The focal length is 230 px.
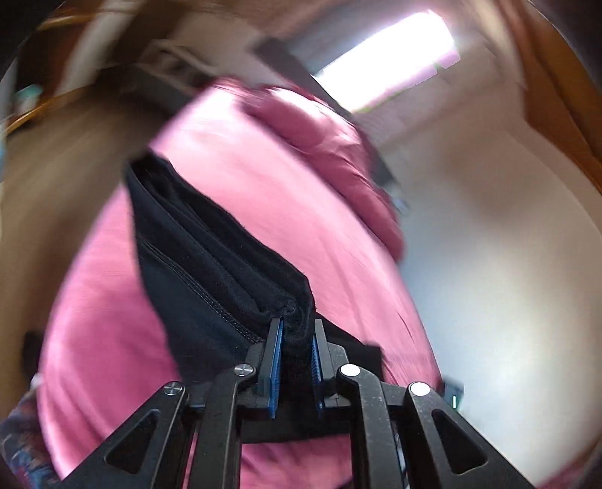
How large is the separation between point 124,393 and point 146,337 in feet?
0.195

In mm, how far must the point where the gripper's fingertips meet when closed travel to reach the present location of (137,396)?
154

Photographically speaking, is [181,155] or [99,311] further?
[181,155]

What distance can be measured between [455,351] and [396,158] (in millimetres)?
2011

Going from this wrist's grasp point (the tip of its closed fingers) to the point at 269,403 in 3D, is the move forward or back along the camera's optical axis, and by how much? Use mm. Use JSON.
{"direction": "back", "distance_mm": 68}

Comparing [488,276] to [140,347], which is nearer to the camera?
[140,347]

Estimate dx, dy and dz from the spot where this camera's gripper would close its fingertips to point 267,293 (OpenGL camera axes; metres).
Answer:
(-0.021, 0.011, -0.039)

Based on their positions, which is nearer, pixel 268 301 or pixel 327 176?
pixel 268 301

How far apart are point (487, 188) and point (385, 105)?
146.0 centimetres

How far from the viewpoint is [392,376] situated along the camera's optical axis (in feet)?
1.858

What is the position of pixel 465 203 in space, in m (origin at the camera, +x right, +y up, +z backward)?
(1.859, 0.634, -1.977)

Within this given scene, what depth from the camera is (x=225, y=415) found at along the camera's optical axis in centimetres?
5.1

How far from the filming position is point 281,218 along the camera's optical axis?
0.536 metres

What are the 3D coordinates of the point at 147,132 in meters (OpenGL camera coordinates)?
(-0.814, 0.706, -0.924)

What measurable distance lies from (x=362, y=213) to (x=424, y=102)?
1364 mm

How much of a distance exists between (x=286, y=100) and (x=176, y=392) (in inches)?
45.46

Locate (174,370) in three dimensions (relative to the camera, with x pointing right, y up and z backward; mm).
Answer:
(-113, -101, -175)

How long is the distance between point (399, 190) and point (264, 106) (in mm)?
1964

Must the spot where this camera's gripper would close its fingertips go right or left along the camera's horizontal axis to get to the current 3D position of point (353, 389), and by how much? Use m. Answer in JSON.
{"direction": "right", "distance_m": 0.019}

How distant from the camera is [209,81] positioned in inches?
41.26

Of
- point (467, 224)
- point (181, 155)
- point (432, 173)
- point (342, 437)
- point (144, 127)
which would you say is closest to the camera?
point (342, 437)

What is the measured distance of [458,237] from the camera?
194.5 centimetres

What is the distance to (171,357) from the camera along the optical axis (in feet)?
0.588

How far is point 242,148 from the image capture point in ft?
1.942

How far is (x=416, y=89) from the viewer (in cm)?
138.9

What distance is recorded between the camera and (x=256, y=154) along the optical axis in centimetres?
64.5

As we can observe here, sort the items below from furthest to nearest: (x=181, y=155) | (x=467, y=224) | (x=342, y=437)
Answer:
1. (x=467, y=224)
2. (x=181, y=155)
3. (x=342, y=437)
